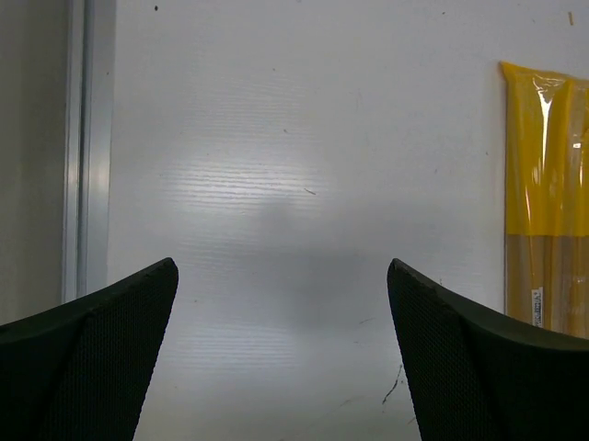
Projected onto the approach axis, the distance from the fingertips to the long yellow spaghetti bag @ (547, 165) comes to 15.6 cm.
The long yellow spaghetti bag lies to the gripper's right.
